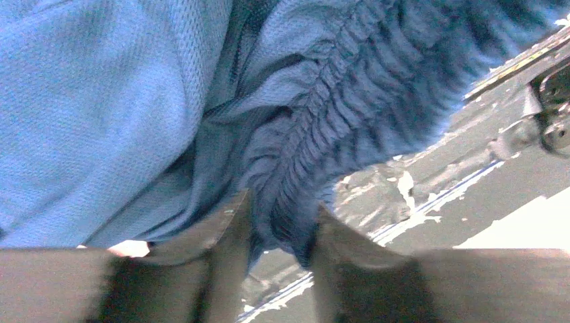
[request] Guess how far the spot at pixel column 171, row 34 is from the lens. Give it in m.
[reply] 0.110 m.
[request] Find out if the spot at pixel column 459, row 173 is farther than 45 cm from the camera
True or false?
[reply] False.
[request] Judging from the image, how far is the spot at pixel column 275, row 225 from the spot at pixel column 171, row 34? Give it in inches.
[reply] 3.8 in.
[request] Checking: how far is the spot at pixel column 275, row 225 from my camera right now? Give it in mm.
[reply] 144 mm.
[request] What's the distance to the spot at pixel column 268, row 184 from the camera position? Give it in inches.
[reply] 5.8 in.
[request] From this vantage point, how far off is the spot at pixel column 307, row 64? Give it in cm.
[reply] 13.6 cm.
